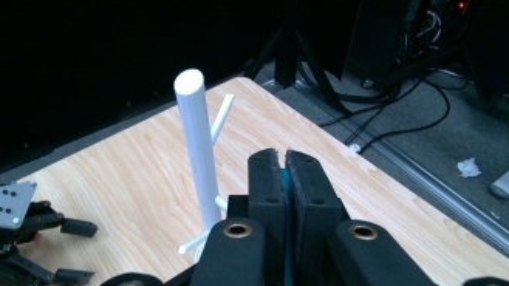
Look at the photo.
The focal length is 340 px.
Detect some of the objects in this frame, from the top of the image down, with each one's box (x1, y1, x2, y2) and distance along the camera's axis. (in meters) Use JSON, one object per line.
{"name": "black cable", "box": [297, 63, 399, 104], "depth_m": 1.638}
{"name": "crumpled white paper", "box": [456, 158, 481, 178], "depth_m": 1.308}

